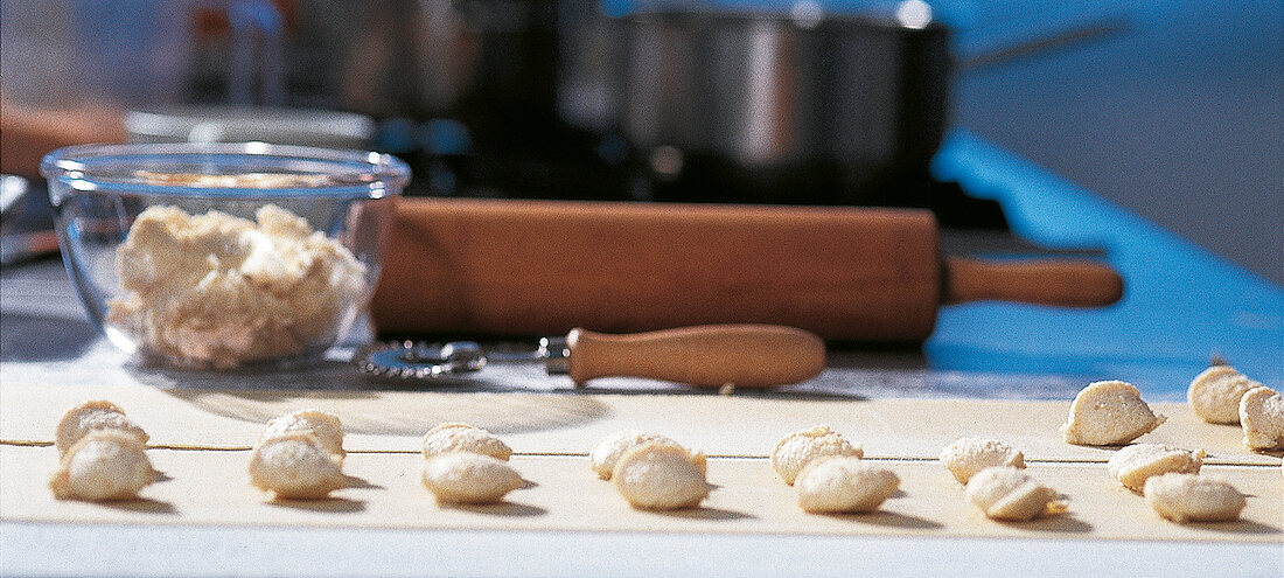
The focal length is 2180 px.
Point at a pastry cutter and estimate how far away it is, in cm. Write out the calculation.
Location: (627, 356)
Edge pixels: (354, 360), (823, 352)
Span in the image = √((823 − 354)² + (360 − 352)²) = 469 px
True span ≈ 17.9 cm
Distance = focal length × true span ÷ span in the image = 2180 × 17.9 ÷ 469 = 83.2 cm
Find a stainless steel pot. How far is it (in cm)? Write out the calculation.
Location: (783, 93)
Edge pixels: (621, 86), (946, 99)
Span in the image = √((946 − 621)² + (99 − 86)²) = 325 px
True span ≈ 18.4 cm
Distance = focal length × true span ÷ span in the image = 2180 × 18.4 ÷ 325 = 123.4 cm
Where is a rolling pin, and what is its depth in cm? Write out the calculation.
Location: (690, 270)
Edge pixels: (386, 265), (1121, 280)
Span in the image = √((1121 − 386)² + (280 − 265)²) = 735 px
True span ≈ 31.5 cm
Distance = focal length × true span ÷ span in the image = 2180 × 31.5 ÷ 735 = 93.4 cm
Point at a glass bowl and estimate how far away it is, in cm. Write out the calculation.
Location: (223, 245)
Edge pixels: (60, 241), (383, 248)
Span in the image = √((383 − 60)² + (248 − 241)²) = 323 px
True span ≈ 12.5 cm
Distance = focal length × true span ÷ span in the image = 2180 × 12.5 ÷ 323 = 84.4 cm
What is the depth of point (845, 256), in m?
0.939
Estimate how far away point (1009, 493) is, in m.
0.652
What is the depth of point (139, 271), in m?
0.822
